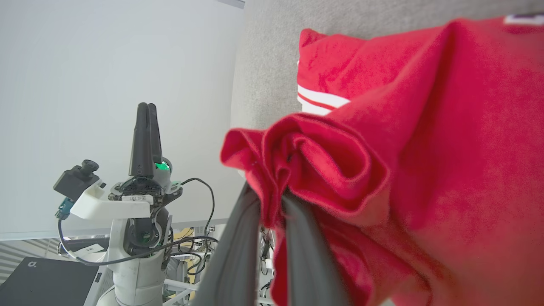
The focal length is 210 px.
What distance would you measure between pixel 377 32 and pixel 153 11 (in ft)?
2.130

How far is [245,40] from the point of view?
46.1cm

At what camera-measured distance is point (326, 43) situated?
0.167m

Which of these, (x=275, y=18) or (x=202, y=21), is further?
(x=202, y=21)

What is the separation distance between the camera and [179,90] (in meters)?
0.604

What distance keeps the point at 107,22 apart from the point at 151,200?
1.850ft

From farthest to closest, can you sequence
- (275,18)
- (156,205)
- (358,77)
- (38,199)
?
1. (38,199)
2. (275,18)
3. (156,205)
4. (358,77)

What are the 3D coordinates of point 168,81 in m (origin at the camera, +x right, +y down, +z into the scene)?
(-0.293, -0.197, 0.589)

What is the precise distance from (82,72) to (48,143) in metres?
0.207

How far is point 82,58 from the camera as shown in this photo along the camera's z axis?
1.689 feet

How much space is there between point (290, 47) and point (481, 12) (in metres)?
0.195

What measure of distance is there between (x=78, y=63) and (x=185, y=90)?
268mm

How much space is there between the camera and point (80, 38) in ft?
1.663

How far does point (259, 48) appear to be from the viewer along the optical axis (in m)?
0.366

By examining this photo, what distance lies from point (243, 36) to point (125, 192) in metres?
0.410

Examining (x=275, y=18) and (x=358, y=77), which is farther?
(x=275, y=18)

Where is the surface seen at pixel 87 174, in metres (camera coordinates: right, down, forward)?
(-0.222, 0.028, 0.244)

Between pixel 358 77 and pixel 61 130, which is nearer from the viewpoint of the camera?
pixel 358 77

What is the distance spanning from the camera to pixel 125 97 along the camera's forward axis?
55.7 cm

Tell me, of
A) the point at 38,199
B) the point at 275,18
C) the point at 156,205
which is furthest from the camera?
the point at 38,199

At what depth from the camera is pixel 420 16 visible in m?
0.115

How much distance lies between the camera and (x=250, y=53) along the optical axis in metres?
0.413

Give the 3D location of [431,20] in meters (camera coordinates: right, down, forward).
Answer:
(0.088, -0.072, 0.110)
